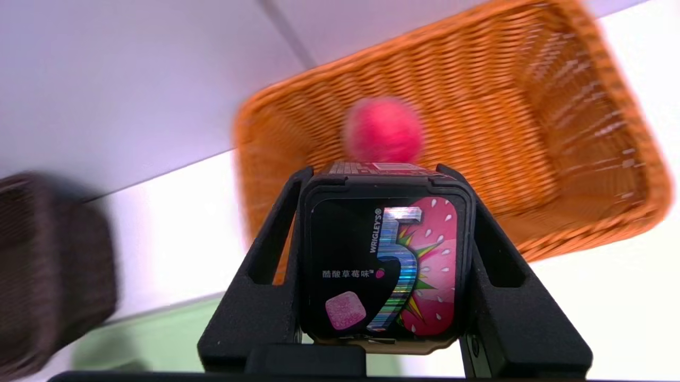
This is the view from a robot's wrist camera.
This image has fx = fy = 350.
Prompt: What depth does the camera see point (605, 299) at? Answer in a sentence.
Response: It's 284 millimeters away.

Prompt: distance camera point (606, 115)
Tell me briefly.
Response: Somewhere near 243 millimeters.

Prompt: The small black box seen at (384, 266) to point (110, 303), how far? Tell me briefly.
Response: Around 438 millimeters.

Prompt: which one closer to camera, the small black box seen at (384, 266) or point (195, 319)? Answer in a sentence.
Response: The small black box seen at (384, 266) is closer.

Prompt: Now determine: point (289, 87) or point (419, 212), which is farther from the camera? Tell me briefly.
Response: Farther: point (289, 87)

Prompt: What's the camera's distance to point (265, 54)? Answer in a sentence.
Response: Its depth is about 280 millimeters.

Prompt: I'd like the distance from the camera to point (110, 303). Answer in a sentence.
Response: It's 397 millimeters away.

